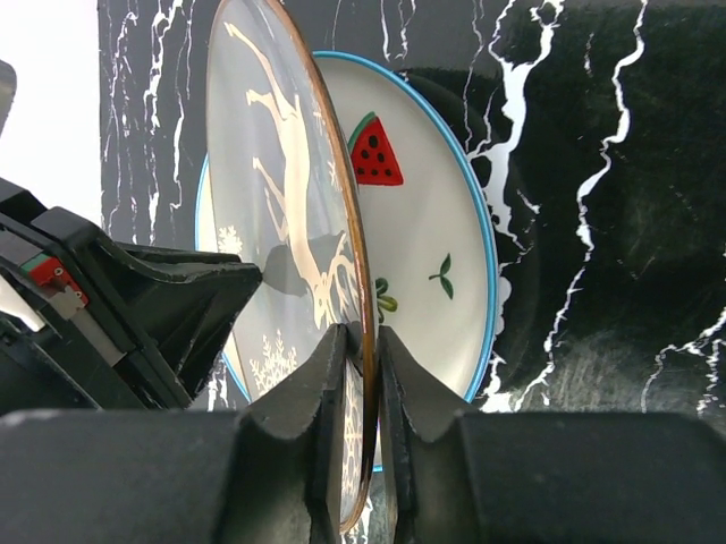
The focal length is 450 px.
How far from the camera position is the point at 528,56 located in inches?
6.30

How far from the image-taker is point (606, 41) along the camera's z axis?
0.143m

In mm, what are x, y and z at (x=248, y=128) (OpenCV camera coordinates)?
(-54, -67, 201)

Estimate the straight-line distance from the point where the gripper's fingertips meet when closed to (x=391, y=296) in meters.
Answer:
0.066

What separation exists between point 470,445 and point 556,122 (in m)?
0.153

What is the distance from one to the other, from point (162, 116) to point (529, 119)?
0.284 meters

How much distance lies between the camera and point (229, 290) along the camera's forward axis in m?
0.218

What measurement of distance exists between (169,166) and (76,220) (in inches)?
8.96

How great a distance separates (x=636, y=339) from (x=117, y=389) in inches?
6.98

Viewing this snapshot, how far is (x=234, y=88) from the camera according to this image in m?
0.198

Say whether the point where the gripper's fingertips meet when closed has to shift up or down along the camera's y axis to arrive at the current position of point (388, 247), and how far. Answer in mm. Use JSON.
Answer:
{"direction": "up", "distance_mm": 33}

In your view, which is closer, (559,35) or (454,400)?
(454,400)

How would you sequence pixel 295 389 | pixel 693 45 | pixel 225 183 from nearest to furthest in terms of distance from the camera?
pixel 295 389 → pixel 693 45 → pixel 225 183

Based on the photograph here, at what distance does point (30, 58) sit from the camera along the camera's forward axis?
0.428 m

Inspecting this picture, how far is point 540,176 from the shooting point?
0.164m

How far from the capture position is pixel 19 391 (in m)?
0.133

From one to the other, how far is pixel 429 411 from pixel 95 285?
0.113 meters

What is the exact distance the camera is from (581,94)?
0.495ft

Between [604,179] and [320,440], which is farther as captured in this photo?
[604,179]

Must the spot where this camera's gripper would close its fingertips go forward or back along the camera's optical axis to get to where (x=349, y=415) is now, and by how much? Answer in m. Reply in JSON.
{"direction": "back", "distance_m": 0.019}

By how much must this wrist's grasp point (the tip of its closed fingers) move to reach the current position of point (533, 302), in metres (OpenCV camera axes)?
(0.066, -0.010, 0.023)

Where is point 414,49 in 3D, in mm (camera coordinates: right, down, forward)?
(20, -98, 189)

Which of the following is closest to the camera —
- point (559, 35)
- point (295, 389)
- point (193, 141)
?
point (295, 389)

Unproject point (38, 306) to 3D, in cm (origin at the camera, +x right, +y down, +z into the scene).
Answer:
(-8.8, 0.8, 11.7)

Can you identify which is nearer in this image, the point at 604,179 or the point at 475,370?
the point at 604,179

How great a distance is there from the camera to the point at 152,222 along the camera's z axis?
373 millimetres

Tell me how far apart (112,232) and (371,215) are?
0.335 metres
